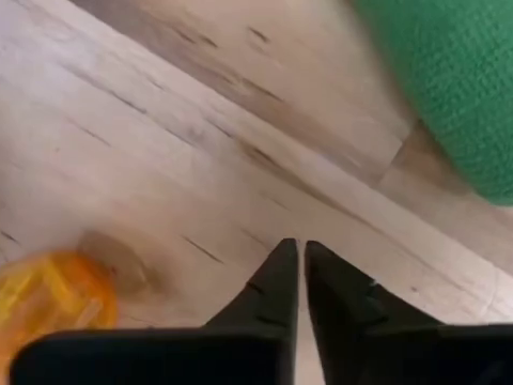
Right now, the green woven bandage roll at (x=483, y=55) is 7.1cm from the gripper tips.
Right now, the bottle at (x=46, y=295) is 7.6cm from the gripper tips.
